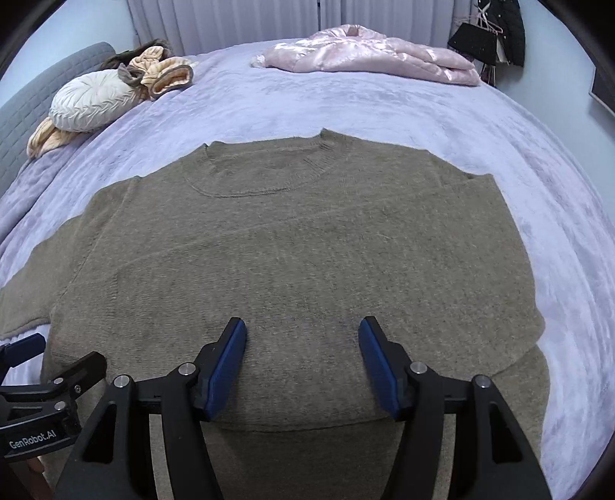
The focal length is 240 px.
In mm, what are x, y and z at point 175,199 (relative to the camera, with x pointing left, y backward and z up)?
(118, -195, 61)

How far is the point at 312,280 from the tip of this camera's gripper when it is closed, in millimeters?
28

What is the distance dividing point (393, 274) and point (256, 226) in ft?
0.32

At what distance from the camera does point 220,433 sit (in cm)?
9.2

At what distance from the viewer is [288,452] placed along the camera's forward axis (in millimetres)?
86

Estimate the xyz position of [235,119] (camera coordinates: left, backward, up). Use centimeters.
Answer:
(9.0, -27.1, 19.7)

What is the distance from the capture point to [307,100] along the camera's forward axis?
28.2 centimetres

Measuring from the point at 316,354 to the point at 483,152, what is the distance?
30.4 cm

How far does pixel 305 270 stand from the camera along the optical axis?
0.14 m

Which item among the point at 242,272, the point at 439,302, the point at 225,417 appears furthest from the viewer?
the point at 242,272

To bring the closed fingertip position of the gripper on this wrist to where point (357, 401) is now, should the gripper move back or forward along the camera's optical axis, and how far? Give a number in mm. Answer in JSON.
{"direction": "back", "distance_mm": 33}

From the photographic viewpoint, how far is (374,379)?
84 millimetres

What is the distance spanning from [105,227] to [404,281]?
27.5 centimetres

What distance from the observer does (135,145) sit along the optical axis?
28.2 cm

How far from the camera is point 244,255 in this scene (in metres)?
0.15

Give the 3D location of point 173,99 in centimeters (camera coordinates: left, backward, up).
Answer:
(29.6, -39.2, 38.1)

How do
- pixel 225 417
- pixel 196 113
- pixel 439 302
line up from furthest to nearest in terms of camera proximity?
pixel 196 113
pixel 439 302
pixel 225 417

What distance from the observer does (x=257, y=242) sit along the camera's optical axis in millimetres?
154

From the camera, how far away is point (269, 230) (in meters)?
0.16

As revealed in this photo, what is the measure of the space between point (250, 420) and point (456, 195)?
8.22 inches

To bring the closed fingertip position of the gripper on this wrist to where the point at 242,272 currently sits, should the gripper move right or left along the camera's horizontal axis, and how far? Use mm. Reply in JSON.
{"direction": "left", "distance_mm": 37}

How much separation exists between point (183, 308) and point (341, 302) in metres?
0.10

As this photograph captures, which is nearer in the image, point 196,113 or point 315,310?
point 315,310

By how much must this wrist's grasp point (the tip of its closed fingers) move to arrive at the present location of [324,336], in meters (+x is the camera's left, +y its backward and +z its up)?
(-0.011, 0.013, -0.001)

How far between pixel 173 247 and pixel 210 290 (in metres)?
0.06

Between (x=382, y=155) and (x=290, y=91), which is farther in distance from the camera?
(x=290, y=91)

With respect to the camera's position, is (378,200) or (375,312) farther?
(378,200)
